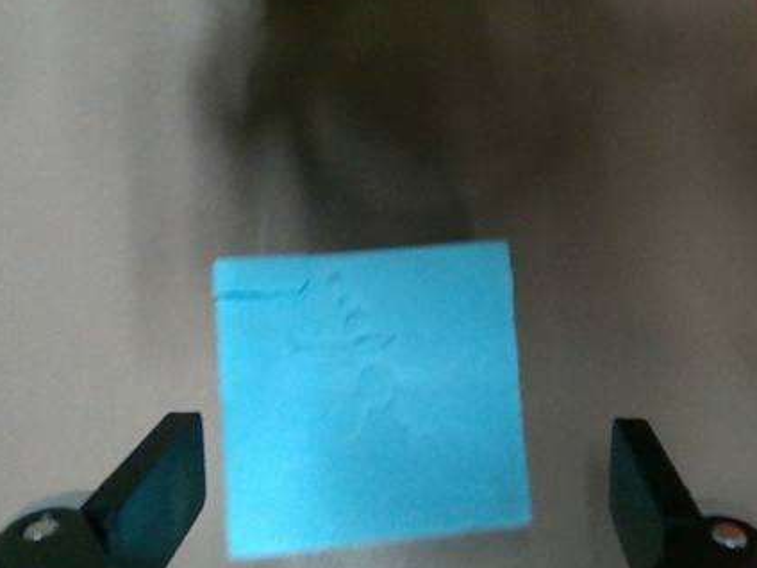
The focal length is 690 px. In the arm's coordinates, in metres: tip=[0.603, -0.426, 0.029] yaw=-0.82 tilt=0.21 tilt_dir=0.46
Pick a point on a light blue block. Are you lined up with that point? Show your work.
Light blue block: pixel (366, 402)
Where the gripper would land: (408, 455)
Gap right in the picture ≈ -0.008 m
Gap up in the picture ≈ 0.016 m
Picture right, in the arm's axes = (cos(yaw), sin(yaw)) = (cos(-0.82), sin(-0.82)) = (0.682, -0.731)
Picture up, in the arm's axes = (-sin(yaw), cos(yaw)) = (0.731, 0.682)
Move = gap right × picture right + gap up × picture up = -0.008 × (0.682, -0.731) + 0.016 × (0.731, 0.682) = (0.006, 0.017) m
Target = tip + move = (0.603, -0.426) + (0.006, 0.017) = (0.609, -0.409) m
Distance to move = √(0.006² + 0.017²) = 0.018 m
Lined up (within 0.02 m)? 0.018 < 0.02, so yes
